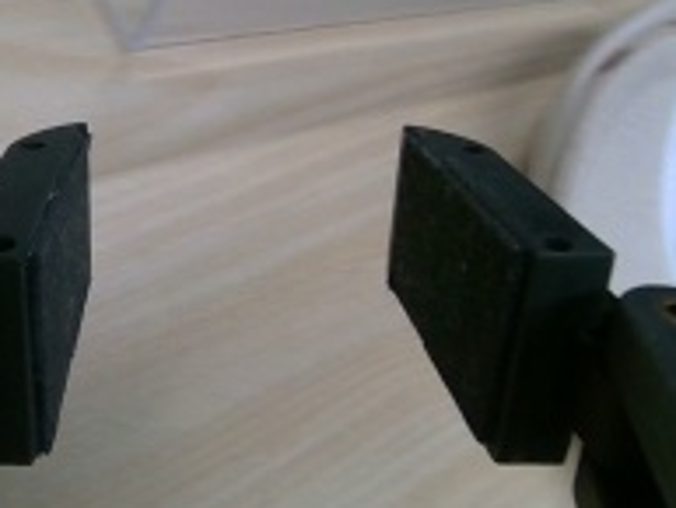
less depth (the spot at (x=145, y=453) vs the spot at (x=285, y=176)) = The spot at (x=145, y=453).
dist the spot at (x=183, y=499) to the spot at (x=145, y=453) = 1.1 cm.
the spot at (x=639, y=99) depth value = 22.8 cm.
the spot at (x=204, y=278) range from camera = 16.5 cm.
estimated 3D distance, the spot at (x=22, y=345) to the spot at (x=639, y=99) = 19.9 cm.
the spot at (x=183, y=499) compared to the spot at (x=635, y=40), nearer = The spot at (x=183, y=499).
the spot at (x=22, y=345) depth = 7.4 cm.
